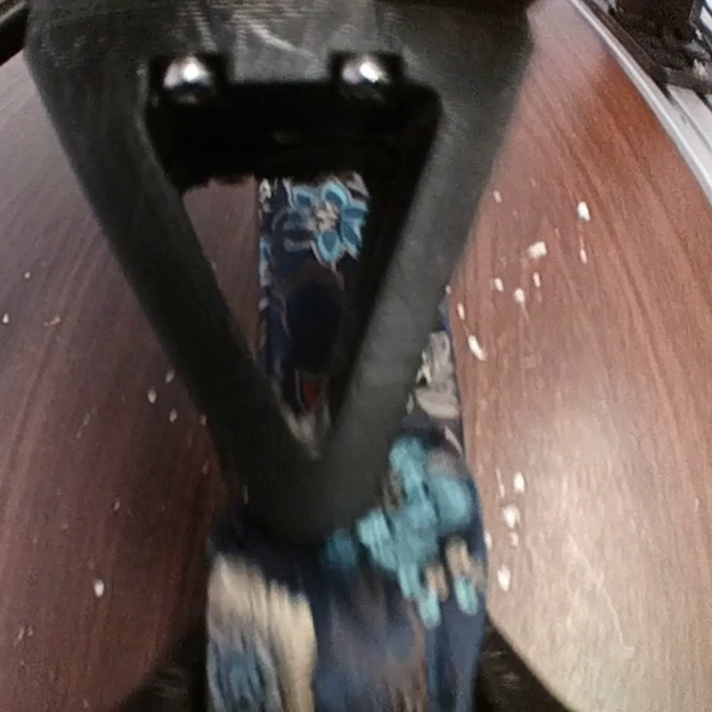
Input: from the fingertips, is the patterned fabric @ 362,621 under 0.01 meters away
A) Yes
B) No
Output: B
